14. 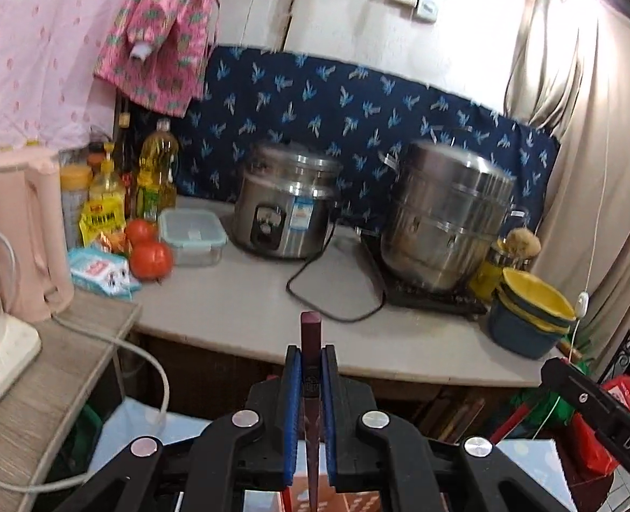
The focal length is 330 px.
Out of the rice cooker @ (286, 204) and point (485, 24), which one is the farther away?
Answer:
point (485, 24)
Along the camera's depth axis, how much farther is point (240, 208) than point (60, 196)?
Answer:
45.0 cm
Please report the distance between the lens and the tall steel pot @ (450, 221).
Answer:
65.9 cm
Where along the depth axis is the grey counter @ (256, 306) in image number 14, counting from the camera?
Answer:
62.1 cm
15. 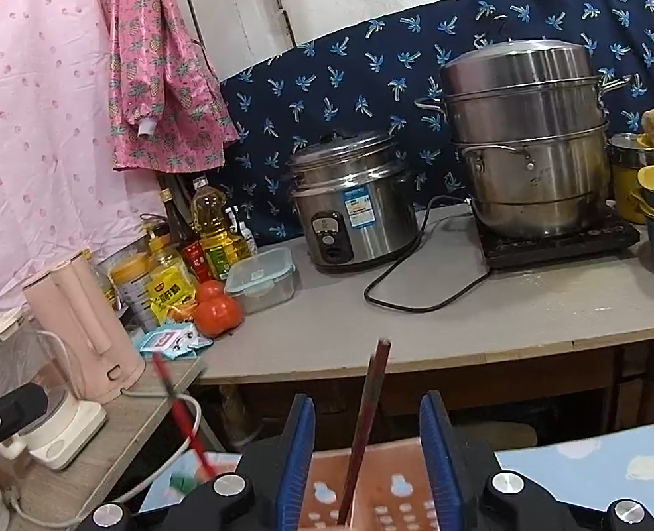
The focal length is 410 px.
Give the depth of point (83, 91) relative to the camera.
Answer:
90.2 cm
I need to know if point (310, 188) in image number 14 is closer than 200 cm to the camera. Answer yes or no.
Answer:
yes
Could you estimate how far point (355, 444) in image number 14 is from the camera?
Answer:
6.8 cm
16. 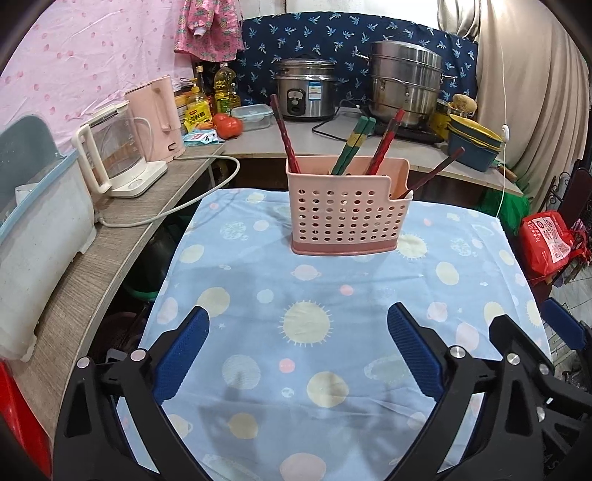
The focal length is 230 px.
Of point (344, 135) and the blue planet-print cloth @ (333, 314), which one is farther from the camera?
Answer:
point (344, 135)
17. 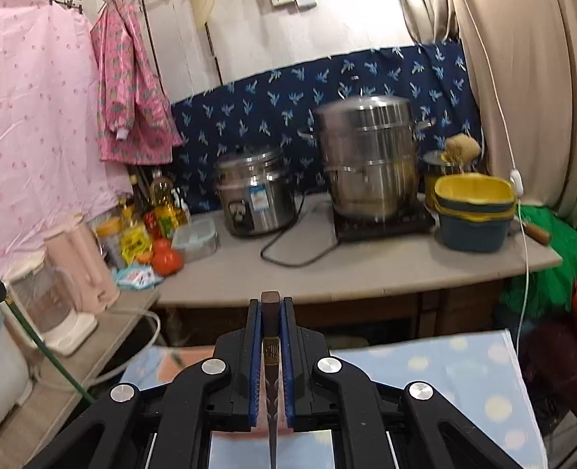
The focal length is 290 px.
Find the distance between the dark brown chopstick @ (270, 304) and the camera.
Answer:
11.5 cm
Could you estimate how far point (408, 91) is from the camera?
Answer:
90.9 cm
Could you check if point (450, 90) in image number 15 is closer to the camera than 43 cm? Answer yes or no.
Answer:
no
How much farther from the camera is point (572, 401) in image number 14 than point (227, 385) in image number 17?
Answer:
6.0 cm
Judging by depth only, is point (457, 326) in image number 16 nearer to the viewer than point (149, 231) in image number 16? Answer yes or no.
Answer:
yes
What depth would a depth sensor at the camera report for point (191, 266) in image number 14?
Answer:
67.9 cm
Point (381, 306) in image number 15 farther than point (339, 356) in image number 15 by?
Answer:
9.9 cm
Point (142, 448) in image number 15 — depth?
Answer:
53.9 cm
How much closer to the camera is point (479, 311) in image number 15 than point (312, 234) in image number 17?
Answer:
32.5 cm
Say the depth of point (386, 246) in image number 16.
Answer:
37.2 cm
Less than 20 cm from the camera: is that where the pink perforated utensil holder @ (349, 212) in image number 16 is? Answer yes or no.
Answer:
no
